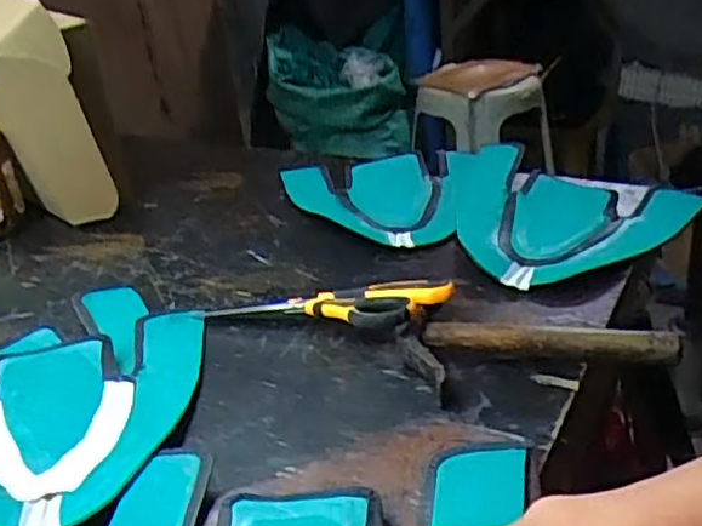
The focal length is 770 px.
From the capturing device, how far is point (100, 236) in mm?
802

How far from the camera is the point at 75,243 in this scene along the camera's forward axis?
2.598ft

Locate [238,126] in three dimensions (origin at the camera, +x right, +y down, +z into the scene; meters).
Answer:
(-0.392, -0.474, 2.677)

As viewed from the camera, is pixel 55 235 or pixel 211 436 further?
pixel 55 235

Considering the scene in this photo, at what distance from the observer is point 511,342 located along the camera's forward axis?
51.9 centimetres

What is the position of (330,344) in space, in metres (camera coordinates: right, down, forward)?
(-0.015, 0.061, 0.577)

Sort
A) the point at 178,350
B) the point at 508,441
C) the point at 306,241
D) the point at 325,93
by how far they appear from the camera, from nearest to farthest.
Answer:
the point at 508,441
the point at 178,350
the point at 306,241
the point at 325,93

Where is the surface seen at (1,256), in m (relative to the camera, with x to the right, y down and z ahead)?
(-0.359, -0.007, 0.790)

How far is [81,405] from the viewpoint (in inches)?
19.79

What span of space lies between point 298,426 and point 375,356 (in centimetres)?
8.6

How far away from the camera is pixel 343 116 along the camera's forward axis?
2.104m

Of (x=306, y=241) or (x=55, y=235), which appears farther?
(x=55, y=235)

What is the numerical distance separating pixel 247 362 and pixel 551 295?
235mm

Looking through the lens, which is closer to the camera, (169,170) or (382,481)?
(382,481)

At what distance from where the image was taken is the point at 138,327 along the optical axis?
604 mm

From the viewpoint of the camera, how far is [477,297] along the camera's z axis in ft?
1.981

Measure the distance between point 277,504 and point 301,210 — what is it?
422 mm

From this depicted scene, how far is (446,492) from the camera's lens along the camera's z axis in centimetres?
39.7

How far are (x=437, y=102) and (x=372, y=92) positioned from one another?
39.0 cm

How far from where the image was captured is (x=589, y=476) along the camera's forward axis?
915 millimetres

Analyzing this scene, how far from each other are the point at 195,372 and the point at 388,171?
1.151 ft

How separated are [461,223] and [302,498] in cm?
36.2

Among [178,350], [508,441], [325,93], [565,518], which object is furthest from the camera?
[325,93]
